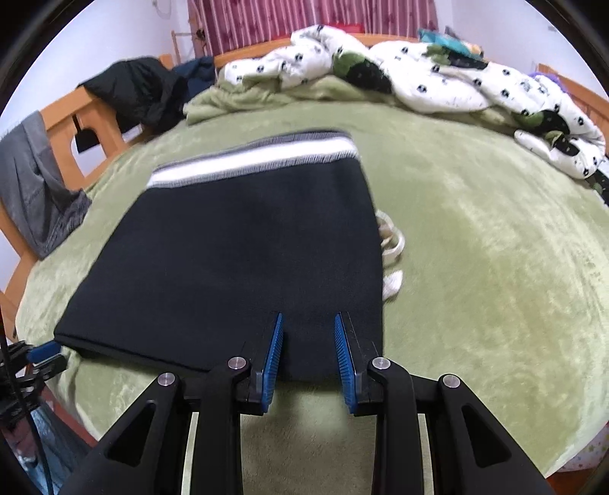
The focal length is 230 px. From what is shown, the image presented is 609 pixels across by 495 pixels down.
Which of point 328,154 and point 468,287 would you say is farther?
point 328,154

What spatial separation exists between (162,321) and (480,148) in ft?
1.90

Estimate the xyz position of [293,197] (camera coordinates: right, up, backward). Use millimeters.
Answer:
(-13, 52, -193)

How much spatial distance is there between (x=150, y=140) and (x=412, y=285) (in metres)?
1.06

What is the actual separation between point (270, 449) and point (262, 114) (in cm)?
72.8

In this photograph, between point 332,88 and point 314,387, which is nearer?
point 314,387

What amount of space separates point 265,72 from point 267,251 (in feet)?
2.25

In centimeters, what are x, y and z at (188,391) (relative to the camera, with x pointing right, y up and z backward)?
(-4.1, -4.5, -6.3)

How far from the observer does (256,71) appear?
0.54 m

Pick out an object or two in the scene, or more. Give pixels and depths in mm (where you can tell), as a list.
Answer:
- green blanket (476, 274): 173 mm
- folded black pants (236, 259): 173 mm
- heaped spotted quilt (438, 84): 427 mm
- white cord (392, 244)

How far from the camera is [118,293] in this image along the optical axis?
0.16 metres

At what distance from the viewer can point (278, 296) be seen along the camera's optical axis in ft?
0.50

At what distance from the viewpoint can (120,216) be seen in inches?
12.87

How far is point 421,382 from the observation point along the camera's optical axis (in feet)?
0.23

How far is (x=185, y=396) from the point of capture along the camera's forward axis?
0.06 metres

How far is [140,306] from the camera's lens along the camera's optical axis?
0.15 metres

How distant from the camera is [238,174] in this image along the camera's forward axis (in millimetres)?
230

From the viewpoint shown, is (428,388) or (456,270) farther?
(456,270)
